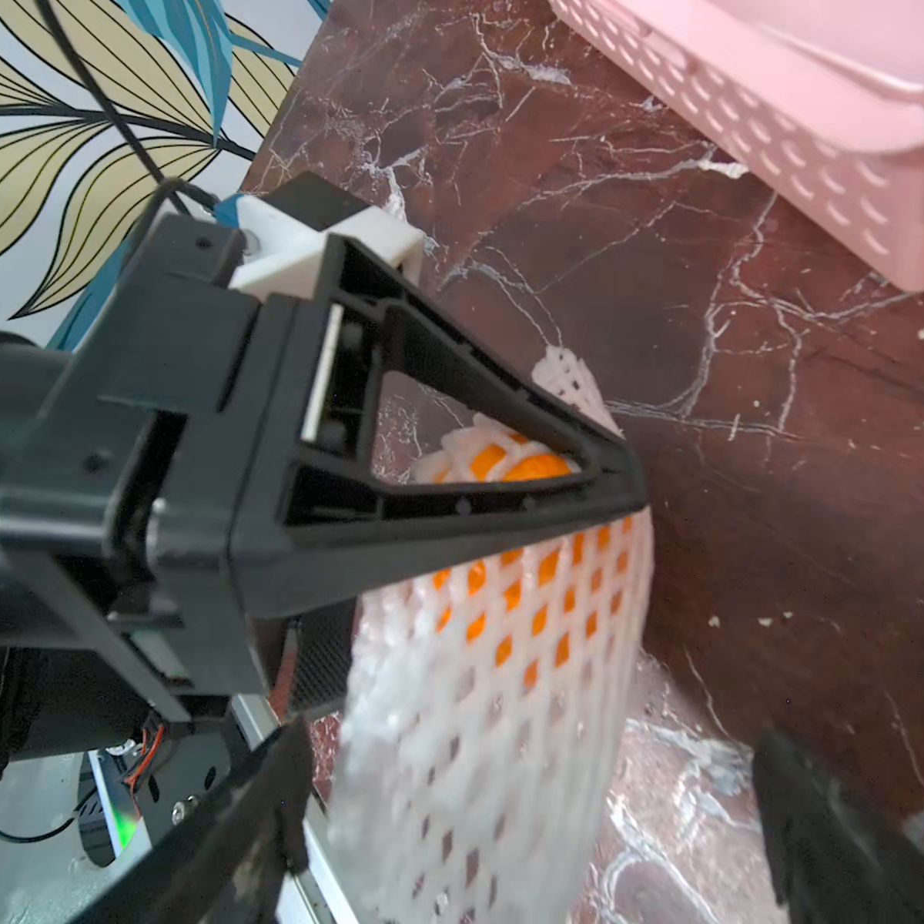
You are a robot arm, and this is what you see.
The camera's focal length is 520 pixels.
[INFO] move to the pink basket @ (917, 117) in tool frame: right: 2.7 inches, up: 3.8 inches and forward: 1.8 inches
